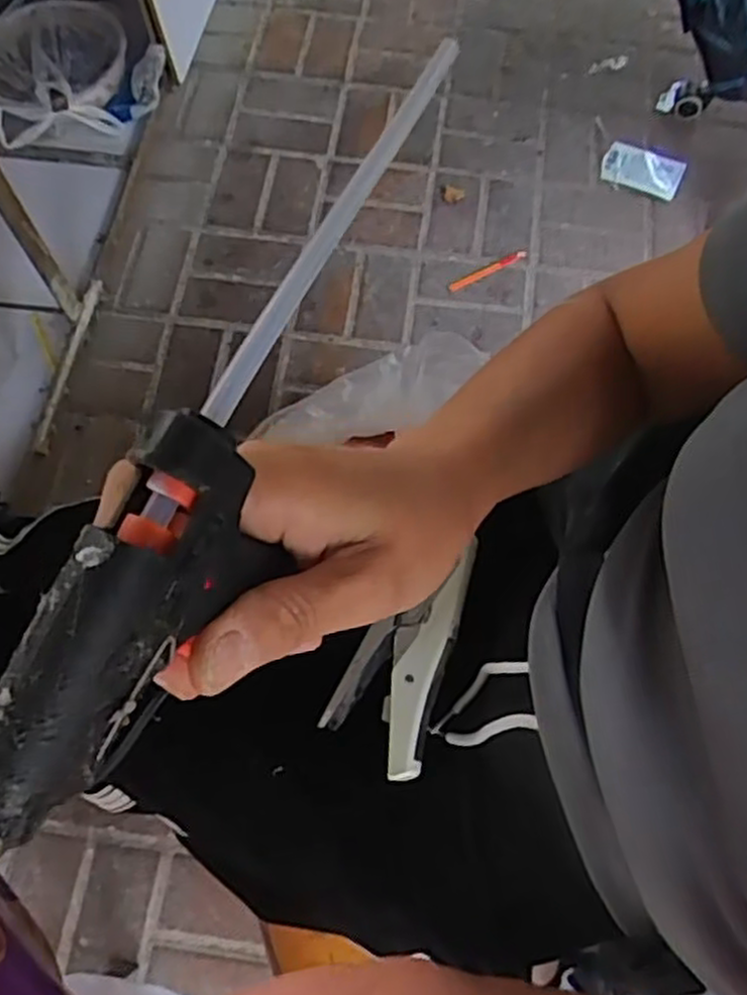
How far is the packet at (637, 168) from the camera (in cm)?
147.2
